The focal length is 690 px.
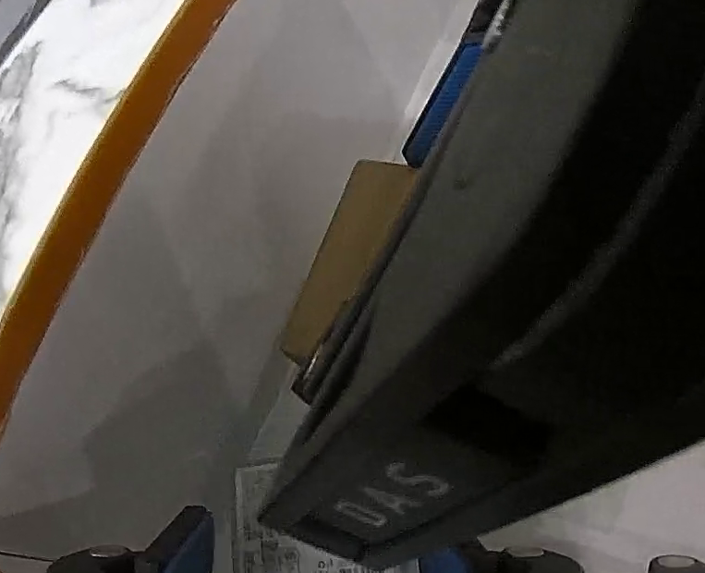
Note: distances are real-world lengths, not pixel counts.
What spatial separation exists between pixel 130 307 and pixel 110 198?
0.029 metres

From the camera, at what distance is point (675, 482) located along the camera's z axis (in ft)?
0.579

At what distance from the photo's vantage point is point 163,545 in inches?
4.63

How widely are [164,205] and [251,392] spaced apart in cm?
7.3

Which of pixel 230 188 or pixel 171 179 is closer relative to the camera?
pixel 171 179

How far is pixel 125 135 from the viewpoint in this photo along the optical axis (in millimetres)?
155

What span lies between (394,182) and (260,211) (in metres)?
0.047

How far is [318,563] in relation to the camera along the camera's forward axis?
0.158 metres

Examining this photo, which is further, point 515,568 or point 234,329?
point 234,329

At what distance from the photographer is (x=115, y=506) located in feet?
0.553

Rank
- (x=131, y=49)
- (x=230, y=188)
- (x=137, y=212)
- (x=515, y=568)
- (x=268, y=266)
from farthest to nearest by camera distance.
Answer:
(x=131, y=49) → (x=268, y=266) → (x=230, y=188) → (x=137, y=212) → (x=515, y=568)

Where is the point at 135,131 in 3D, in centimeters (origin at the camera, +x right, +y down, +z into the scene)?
(-5.1, -3.8, 15.7)

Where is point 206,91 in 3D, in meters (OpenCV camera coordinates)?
(-0.037, -0.051, 0.172)

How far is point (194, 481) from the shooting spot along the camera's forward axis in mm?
197

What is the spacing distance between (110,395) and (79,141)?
0.751ft

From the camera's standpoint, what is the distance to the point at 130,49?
366 millimetres

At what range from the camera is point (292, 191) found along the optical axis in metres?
0.213

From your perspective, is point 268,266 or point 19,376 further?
point 268,266

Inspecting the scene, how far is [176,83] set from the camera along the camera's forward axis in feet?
0.537

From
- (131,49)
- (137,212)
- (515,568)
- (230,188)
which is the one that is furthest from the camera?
(131,49)

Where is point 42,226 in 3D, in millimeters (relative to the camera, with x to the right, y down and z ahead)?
(-159, -33, 330)

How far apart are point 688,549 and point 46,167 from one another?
34.8cm

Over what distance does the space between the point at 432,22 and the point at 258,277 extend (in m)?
0.136
